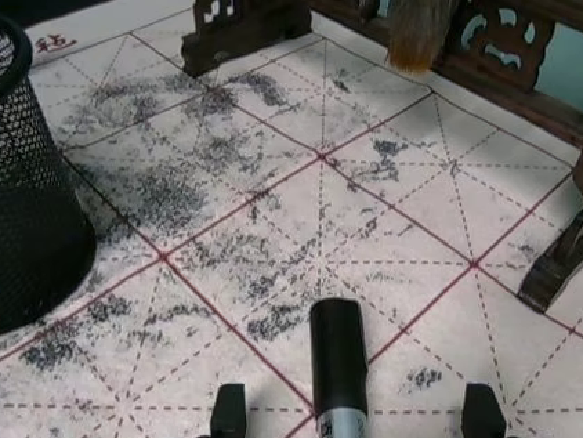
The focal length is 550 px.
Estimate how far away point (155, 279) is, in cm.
23.6
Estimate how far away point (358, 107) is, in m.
0.331
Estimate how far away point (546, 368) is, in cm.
21.3
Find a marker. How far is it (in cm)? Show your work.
Position in the image: (337, 326)
Edges: (314, 406), (367, 404)
Size in the image = √((367 - 314)² + (406 - 404)²) = 53 px
Actual size ≈ 1.8 cm
Distance = focal length × actual size / size in the image = 550 × 1.8 / 53 = 18.7 cm
